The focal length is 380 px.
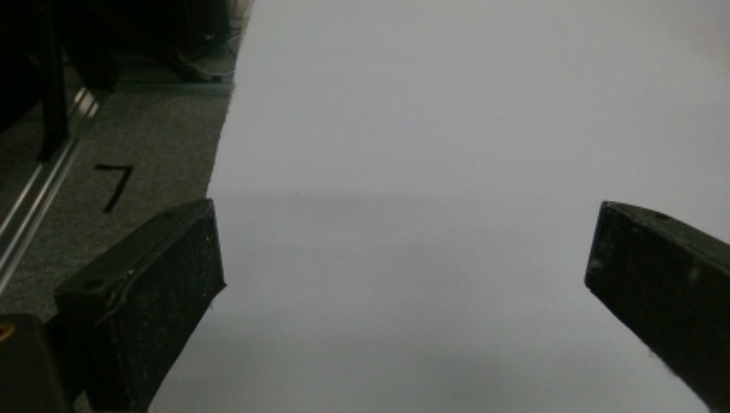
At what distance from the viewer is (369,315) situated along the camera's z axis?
0.176 metres

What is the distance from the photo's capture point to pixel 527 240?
0.202 m

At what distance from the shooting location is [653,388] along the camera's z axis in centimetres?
16.1

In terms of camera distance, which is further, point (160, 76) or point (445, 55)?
point (160, 76)

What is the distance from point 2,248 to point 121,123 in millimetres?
528

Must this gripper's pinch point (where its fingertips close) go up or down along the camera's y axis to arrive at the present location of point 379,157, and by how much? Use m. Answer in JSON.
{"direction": "up", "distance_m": 0.032}

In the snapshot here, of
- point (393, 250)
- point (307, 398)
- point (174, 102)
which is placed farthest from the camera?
point (174, 102)

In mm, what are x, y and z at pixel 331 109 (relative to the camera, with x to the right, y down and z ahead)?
(-23, -66, 252)

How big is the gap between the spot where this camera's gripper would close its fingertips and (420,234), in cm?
9.3

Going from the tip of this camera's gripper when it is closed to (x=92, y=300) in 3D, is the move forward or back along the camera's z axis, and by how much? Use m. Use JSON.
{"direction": "back", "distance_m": 0.056}

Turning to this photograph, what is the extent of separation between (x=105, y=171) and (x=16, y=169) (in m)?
0.254

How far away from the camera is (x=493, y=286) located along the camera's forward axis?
0.612 feet

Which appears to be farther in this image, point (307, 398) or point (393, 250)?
point (393, 250)

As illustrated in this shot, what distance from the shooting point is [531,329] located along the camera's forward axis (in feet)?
0.573

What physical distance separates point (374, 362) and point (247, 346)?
0.185ft

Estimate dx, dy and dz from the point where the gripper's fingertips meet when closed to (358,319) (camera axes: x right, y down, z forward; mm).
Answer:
(-13, 51, 63)

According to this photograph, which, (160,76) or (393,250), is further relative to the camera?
(160,76)

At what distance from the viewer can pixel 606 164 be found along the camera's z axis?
9.17 inches

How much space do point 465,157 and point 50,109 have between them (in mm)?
1381

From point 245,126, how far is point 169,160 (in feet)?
3.698

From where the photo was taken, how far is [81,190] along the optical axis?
111.9 cm

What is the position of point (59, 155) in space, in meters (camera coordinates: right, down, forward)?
(-0.982, -0.164, 1.190)

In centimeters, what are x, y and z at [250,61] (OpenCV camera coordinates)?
(-8.5, -10.8, 27.7)

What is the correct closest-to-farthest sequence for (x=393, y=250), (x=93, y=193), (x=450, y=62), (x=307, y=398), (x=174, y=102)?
(x=307, y=398) → (x=393, y=250) → (x=450, y=62) → (x=93, y=193) → (x=174, y=102)

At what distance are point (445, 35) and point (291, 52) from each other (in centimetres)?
12.8

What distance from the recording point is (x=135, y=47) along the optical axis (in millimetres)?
1324

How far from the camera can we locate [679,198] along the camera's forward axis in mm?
218
